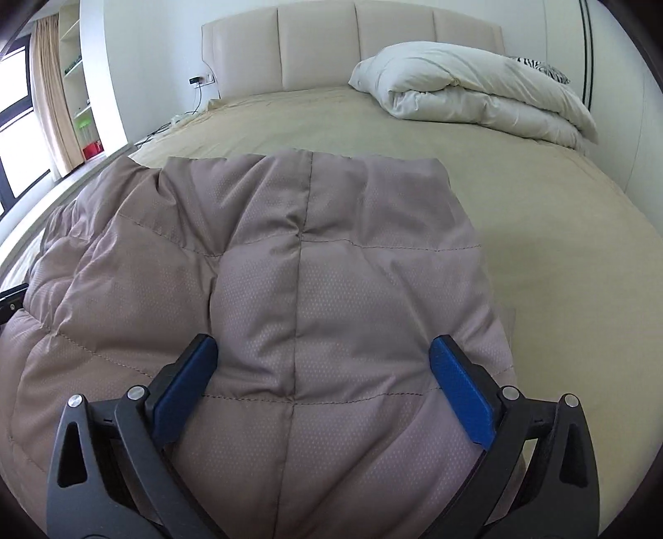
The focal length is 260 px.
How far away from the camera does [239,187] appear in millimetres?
142

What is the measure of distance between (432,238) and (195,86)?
229.5 cm

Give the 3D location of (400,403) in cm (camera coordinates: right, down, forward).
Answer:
(3.0, 5.3, 9.2)

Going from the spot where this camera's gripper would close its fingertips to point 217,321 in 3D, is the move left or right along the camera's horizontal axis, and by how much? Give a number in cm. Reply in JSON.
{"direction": "left", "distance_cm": 5.2}

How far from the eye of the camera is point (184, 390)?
0.245 ft

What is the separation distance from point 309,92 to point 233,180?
131.0cm

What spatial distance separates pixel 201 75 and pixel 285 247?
225.0 cm

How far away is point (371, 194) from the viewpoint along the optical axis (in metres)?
0.138

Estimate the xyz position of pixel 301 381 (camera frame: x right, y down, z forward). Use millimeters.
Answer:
(-10, 43, 96)

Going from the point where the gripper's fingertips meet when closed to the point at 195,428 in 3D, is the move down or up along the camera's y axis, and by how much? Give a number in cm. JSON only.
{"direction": "down", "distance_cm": 2.4}

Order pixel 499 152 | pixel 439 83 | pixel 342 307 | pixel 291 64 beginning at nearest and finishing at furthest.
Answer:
pixel 342 307 → pixel 499 152 → pixel 439 83 → pixel 291 64

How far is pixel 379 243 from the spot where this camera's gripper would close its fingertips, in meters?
0.057

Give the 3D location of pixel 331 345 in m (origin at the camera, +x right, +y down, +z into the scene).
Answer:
(0.002, 0.030, 0.103)

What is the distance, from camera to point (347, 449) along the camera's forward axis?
79 millimetres

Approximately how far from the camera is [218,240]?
136 mm

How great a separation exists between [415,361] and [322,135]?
0.452 m

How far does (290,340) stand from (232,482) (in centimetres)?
6.5

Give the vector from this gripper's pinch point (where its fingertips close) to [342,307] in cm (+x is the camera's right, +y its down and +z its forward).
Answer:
(0.6, -2.2, -2.2)

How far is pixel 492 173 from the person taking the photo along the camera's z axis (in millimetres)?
303

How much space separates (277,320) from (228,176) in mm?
99

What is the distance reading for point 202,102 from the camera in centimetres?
157.9

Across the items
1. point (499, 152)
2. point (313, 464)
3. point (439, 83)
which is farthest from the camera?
point (439, 83)

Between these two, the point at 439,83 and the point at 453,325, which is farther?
the point at 439,83

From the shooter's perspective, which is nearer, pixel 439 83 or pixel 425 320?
pixel 425 320

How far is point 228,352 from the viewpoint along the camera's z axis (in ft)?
0.338

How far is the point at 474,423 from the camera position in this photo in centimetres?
6.2

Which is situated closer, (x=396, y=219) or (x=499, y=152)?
(x=396, y=219)
